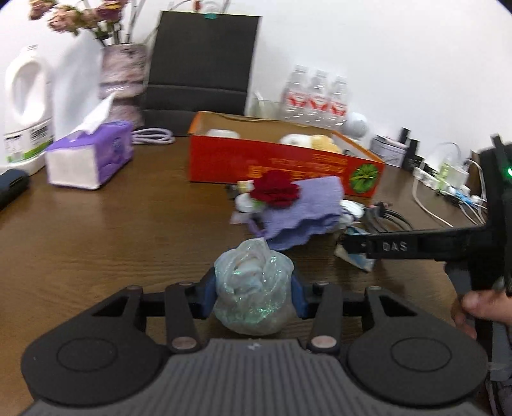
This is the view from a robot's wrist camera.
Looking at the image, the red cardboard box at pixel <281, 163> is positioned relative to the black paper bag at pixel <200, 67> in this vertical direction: down.
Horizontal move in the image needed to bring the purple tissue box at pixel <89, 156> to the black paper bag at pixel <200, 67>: right.
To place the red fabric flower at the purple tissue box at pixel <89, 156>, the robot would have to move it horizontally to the left in the image.
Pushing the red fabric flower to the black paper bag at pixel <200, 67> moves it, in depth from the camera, farther
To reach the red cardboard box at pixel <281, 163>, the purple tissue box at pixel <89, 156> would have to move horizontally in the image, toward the right.
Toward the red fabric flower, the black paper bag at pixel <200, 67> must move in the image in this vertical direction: down.
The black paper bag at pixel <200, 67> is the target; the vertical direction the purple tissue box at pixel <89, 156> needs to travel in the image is up.
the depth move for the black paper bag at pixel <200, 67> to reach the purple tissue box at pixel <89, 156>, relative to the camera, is closer
